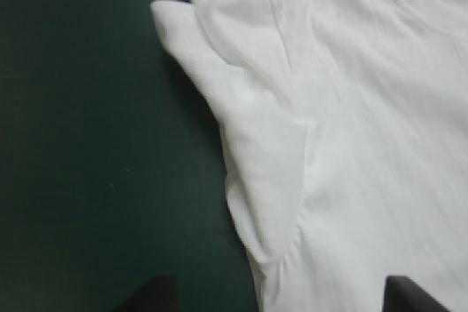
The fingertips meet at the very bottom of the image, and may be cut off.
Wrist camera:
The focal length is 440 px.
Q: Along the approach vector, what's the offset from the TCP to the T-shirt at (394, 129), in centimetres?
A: About 19.6 centimeters.
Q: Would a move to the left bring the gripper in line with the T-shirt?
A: no
